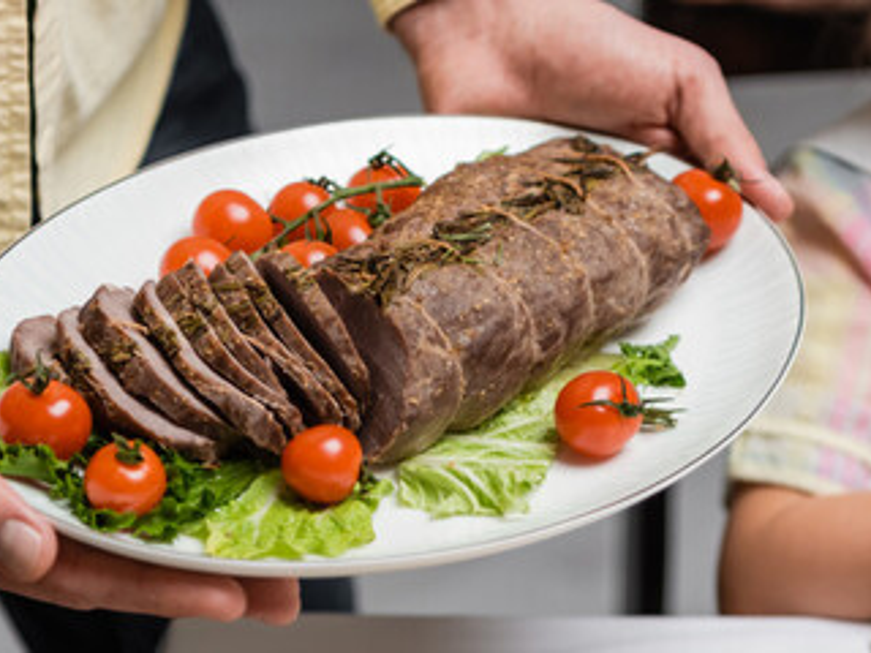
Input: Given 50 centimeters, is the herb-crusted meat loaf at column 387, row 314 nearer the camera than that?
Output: no
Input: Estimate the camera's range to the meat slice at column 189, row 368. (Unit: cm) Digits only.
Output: 102
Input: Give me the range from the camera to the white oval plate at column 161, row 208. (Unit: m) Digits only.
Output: 1.14
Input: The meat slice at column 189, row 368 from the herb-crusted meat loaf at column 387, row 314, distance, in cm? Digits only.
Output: 8
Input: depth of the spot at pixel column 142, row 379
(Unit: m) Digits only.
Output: 1.02
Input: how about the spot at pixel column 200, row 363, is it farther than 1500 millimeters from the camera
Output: no
